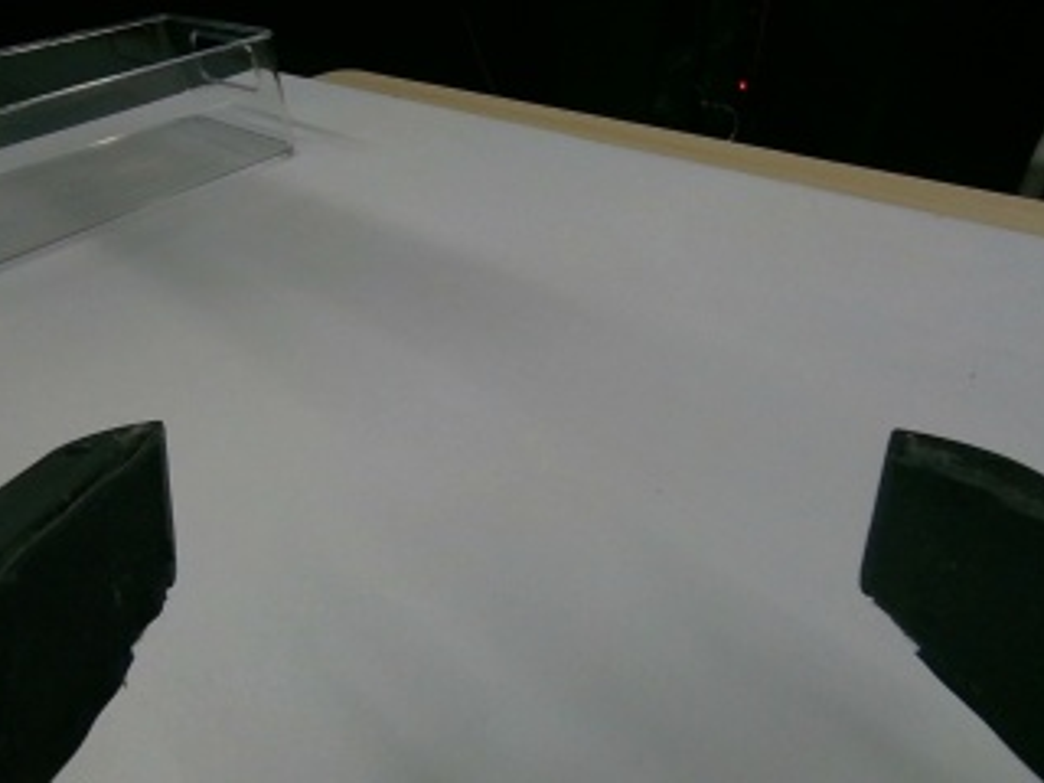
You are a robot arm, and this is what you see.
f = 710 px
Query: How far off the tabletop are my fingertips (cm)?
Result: 9.3
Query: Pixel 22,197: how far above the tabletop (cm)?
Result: 2.6
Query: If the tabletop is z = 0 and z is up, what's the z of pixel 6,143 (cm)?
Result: 6.5
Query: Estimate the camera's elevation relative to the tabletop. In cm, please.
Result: 16.8
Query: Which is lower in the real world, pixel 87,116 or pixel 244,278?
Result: pixel 244,278
